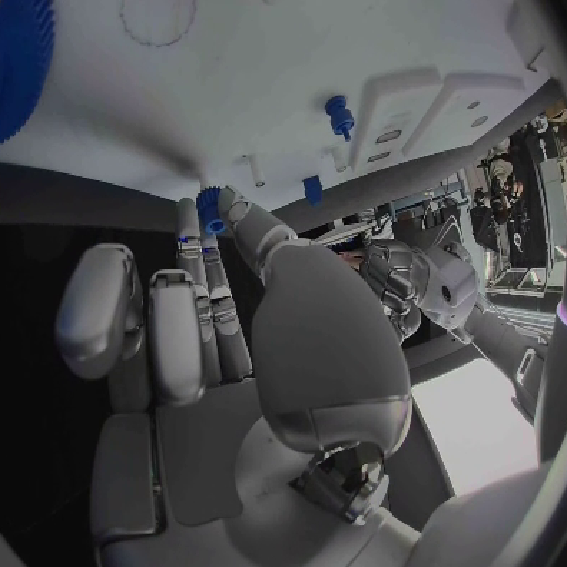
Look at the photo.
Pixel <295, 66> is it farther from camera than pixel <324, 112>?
no
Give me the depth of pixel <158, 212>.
about 16.2 cm
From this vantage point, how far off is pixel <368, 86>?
about 8.4 cm
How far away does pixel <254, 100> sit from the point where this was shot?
about 7.7 cm
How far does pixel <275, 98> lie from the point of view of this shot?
about 8.0 cm
